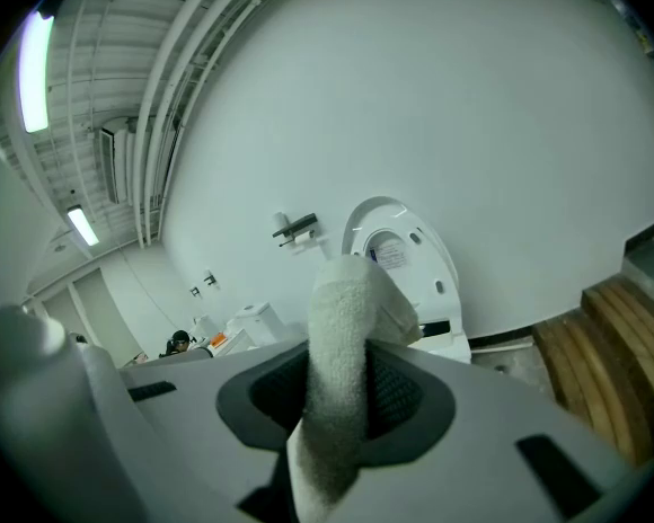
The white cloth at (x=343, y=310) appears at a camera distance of 9.3 centimeters.
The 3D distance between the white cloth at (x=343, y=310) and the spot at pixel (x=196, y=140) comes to 201.0 centimeters.
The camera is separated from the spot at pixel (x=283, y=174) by 90.1 centimeters.
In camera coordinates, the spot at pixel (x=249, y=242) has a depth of 130.1 centimeters.
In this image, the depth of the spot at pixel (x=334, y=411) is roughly 7.2 centimeters.
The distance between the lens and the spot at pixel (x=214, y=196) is 131.0 centimeters.
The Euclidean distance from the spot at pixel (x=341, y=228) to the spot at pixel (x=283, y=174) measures 46.4 centimeters.
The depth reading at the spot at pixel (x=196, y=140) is 116.9 centimeters.
